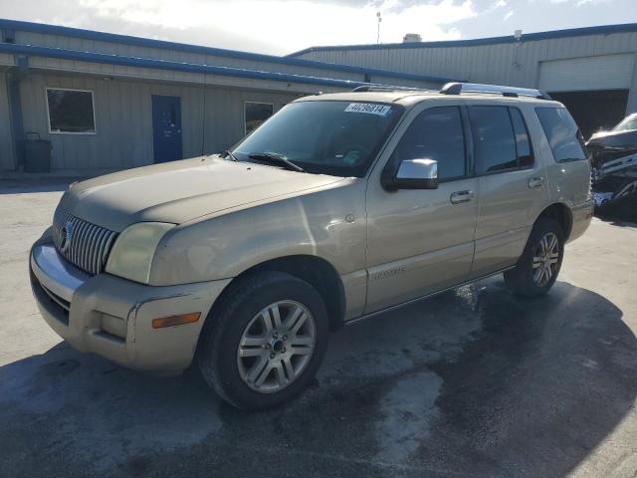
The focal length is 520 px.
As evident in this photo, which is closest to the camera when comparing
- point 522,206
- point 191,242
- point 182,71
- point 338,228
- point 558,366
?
point 191,242

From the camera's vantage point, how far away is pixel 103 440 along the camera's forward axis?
2.69m

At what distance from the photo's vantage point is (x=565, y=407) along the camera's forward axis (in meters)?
3.16

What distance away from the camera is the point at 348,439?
9.08ft

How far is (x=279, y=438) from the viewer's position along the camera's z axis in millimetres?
2764

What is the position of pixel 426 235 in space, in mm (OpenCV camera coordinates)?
(748, -24, 3580)

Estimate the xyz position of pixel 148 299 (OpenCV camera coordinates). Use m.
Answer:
(-0.80, 0.28, 2.44)

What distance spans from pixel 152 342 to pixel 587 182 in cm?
459

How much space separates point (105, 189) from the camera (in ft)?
10.3

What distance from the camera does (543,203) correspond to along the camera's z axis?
4.64 m

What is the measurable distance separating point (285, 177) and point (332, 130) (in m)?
0.70

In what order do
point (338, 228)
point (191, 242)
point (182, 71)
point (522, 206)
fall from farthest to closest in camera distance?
point (182, 71) > point (522, 206) > point (338, 228) > point (191, 242)

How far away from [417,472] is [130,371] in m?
1.92

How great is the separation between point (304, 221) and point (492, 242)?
199 cm

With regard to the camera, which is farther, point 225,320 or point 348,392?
point 348,392

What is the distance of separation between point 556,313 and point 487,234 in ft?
4.23

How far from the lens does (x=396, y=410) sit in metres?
3.05

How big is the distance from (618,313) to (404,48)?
78.9 feet

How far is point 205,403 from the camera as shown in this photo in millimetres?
3062

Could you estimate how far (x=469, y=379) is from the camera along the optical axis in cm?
346

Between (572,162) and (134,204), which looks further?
(572,162)

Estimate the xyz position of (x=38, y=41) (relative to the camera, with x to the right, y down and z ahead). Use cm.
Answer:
(-733, -517, 1352)

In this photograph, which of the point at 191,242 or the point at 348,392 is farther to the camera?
the point at 348,392
